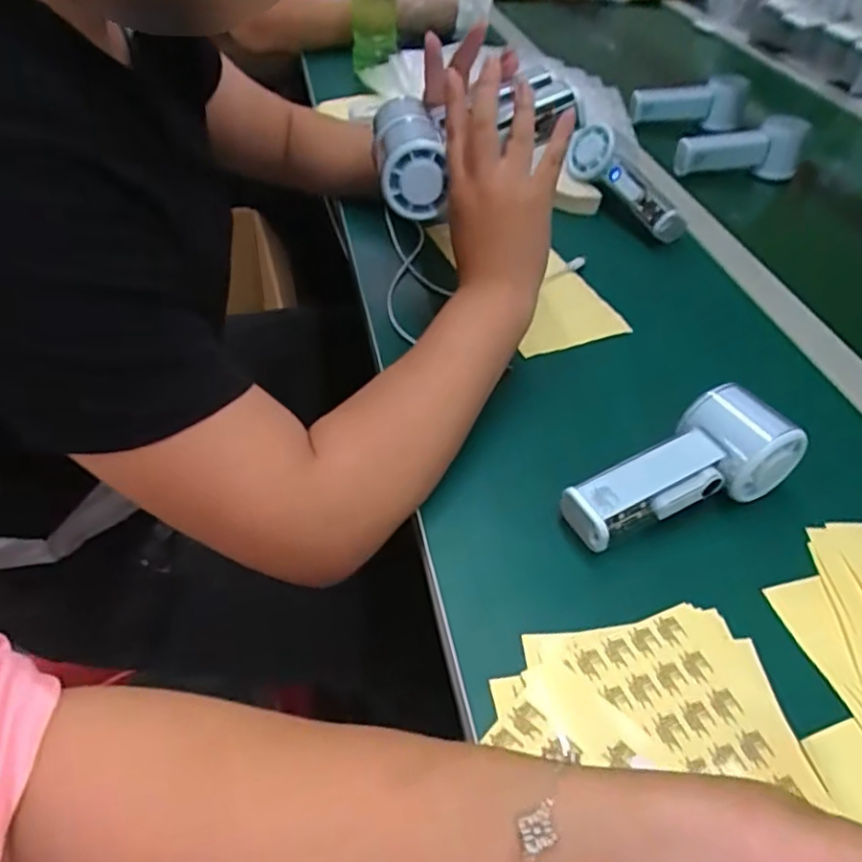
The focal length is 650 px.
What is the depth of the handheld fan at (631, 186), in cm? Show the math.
Endpoints: (576, 130), (668, 244)
Real size ~ 14.8 cm
Size in the image = sqrt((668 - 576)**2 + (244 - 130)**2) = 146 px
Depth = focal length * real size / size in the image = 650 * 14.8 / 146 = 65.9 cm
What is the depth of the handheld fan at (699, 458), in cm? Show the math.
Endpoints: (586, 547), (779, 414)
Real size ~ 14.6 cm
Size in the image = sqrt((779 - 586)**2 + (547 - 414)**2) = 234 px
Depth = focal length * real size / size in the image = 650 * 14.6 / 234 = 40.6 cm
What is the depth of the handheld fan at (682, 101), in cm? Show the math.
Endpoints: (629, 104), (744, 103)
Real size ~ 15.3 cm
Size in the image = sqrt((744 - 629)**2 + (104 - 103)**2) = 115 px
Depth = focal length * real size / size in the image = 650 * 15.3 / 115 = 86.5 cm
